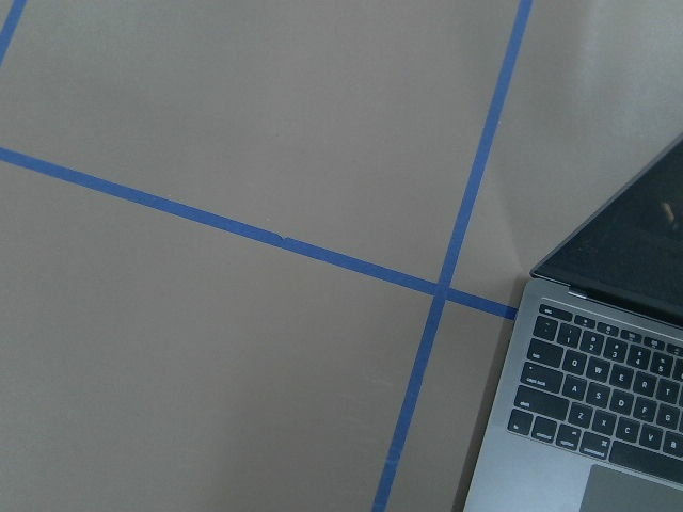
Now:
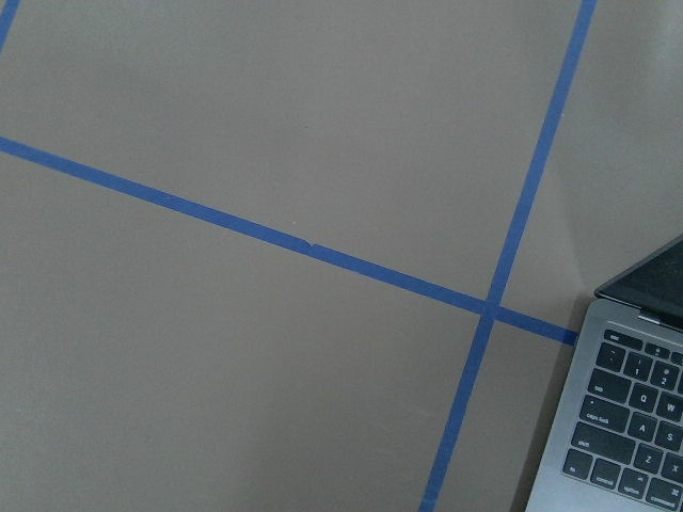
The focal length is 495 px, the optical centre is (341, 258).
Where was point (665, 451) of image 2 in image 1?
[595, 408]
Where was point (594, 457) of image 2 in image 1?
[534, 415]
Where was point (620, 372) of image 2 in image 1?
[554, 341]
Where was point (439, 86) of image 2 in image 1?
[392, 98]
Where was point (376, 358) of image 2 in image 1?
[343, 337]
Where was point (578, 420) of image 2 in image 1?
[520, 384]
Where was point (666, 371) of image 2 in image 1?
[593, 339]
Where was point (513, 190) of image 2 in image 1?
[459, 187]
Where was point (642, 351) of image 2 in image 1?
[572, 322]
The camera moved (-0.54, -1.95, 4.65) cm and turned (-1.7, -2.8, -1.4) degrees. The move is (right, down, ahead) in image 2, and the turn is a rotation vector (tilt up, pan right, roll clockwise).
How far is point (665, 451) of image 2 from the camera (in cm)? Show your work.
In image 1: (595, 408)
Lens distortion: small
With the camera's turn undone = (595, 408) rotated by (1.7, 2.8, 1.4) degrees = (620, 402)
Parallax in y = 402 - 451 = -49 px
Pixels from centre = 402 - 258 = 144 px
Depth = (focal length * move down - pixels from centre * move ahead) / parallax = (495 * (-1.95) - 144 * 4.65) / (-49) = (-965.25 - 669.6) / (-49) = -1634.85 / (-49) = 33.4 cm
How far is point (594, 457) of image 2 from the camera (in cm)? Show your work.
In image 1: (534, 415)
Lens distortion: small
With the camera's turn undone = (534, 415) rotated by (1.7, 2.8, 1.4) degrees = (557, 407)
Parallax in y = 407 - 457 = -50 px
Pixels from centre = 407 - 258 = 149 px
Depth = (focal length * move down - pixels from centre * move ahead) / parallax = (495 * (-1.95) - 149 * 4.65) / (-50) = (-965.25 - 692.85) / (-50) = -1658.1 / (-50) = 33.2 cm
